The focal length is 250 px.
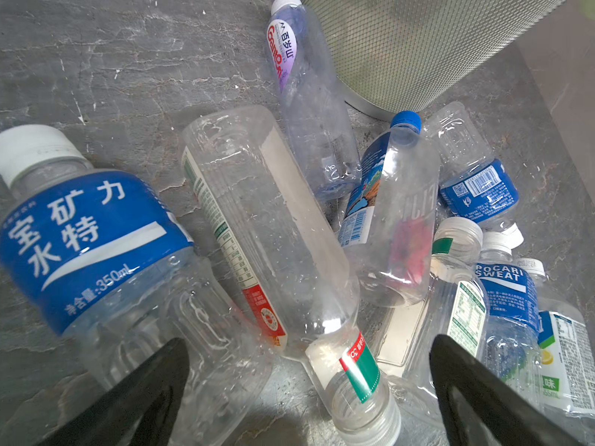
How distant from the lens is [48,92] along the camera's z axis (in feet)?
0.56

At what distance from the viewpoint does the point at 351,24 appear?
0.22 meters

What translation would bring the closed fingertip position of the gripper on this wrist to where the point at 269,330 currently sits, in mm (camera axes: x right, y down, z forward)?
(-20, 9, 47)

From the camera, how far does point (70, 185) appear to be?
108 millimetres

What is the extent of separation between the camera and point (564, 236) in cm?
39.7

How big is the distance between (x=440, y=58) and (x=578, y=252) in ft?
1.41

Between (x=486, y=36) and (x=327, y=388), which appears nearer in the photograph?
(x=327, y=388)

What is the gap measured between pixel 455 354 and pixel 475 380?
1.0 centimetres

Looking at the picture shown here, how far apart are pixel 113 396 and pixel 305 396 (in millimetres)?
141

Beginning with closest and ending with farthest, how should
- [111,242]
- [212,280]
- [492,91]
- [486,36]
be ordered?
1. [111,242]
2. [212,280]
3. [486,36]
4. [492,91]

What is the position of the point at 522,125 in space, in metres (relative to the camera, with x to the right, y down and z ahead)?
(0.441, -0.178, 0.457)

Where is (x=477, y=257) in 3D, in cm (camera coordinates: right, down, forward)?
(17.0, 3.0, 22.8)

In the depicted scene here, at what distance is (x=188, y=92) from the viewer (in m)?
0.21

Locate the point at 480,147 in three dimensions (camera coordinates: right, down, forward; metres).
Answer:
(0.193, -0.075, 0.250)

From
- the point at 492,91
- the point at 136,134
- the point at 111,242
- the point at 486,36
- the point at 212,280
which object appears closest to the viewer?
the point at 111,242

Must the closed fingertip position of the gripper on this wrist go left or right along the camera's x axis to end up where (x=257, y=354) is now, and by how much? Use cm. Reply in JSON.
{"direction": "left", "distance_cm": 2.4}

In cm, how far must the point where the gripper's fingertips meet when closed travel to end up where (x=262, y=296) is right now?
4.6

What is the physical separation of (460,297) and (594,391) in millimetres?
152

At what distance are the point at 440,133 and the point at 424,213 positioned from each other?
116 millimetres

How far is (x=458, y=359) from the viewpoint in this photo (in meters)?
0.08

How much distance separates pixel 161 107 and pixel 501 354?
0.32 meters

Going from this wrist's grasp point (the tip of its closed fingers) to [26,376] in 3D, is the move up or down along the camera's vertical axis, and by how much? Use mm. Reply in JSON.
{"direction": "down", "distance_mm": 24}

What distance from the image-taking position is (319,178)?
184mm

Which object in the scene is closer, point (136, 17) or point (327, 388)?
point (327, 388)

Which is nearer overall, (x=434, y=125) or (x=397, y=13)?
(x=397, y=13)

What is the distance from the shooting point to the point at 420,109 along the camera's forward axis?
12.14 inches

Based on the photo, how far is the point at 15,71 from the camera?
0.546ft
